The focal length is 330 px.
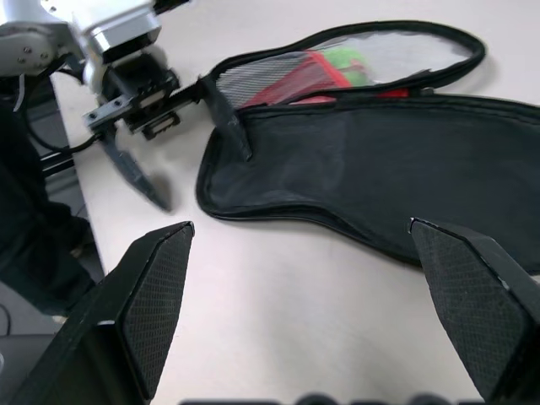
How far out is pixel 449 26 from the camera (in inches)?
12.95

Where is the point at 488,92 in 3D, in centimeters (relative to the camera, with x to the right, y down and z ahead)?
(18.0, -8.9, 26.5)

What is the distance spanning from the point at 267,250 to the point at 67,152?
0.226 m

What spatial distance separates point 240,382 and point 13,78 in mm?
302

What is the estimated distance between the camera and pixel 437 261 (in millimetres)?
90

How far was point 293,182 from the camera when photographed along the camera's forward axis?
0.775ft

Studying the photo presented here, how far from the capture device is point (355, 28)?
36.0 centimetres

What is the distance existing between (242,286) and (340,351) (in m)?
0.065

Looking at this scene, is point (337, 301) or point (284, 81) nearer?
point (337, 301)

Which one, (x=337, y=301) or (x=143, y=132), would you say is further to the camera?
(x=143, y=132)

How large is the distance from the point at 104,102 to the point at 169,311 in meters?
0.239

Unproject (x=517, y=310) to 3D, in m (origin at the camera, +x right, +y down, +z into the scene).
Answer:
(0.046, 0.020, 0.059)

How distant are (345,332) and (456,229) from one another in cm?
10.6

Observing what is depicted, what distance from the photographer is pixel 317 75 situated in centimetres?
31.4

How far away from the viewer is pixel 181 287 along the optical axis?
0.309 ft

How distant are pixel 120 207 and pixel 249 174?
104 millimetres

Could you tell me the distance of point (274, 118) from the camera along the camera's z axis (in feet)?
0.921

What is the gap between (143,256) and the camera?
0.242 ft

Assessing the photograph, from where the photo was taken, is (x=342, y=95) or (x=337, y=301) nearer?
(x=337, y=301)

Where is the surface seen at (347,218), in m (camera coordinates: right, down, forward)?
(0.050, 0.010, 0.206)

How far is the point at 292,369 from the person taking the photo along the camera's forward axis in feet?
0.539
